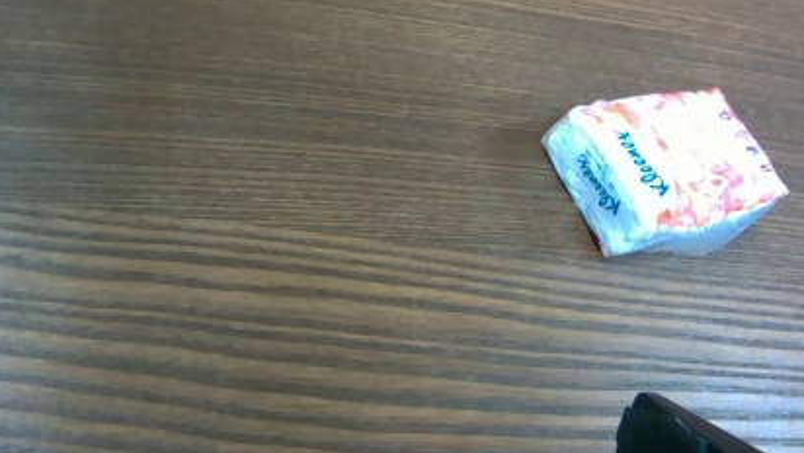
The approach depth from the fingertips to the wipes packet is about 14.0 cm.
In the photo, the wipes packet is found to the right of the gripper.
